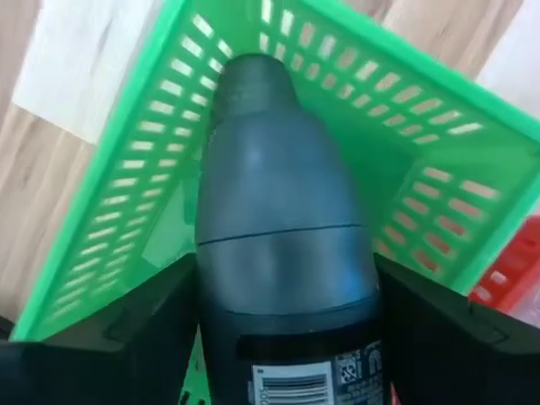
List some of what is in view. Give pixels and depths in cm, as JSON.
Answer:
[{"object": "green basket", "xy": [455, 147], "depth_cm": 12.6}, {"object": "dark grey bottle", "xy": [280, 214], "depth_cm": 7.8}]

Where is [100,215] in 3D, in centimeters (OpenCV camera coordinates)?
(-5.4, 0.4, 11.4)

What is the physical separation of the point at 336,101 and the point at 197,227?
8.3 cm

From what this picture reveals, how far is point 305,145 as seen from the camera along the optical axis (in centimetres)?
8.7

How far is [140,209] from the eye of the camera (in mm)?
138

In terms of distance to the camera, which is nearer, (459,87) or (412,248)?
(459,87)

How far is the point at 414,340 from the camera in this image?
7.8cm

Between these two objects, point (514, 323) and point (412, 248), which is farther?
point (412, 248)

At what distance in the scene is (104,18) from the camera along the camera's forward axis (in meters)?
0.149

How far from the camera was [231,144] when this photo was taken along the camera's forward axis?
0.088 meters

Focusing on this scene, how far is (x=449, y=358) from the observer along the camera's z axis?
68mm

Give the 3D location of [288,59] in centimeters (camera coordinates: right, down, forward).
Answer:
(0.6, -5.1, 13.1)

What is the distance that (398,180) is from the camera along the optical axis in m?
0.155

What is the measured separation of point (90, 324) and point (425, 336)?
0.210 ft

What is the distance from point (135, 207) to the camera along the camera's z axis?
5.28 inches

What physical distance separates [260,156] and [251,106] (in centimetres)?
1.9

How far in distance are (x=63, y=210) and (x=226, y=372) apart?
0.424ft
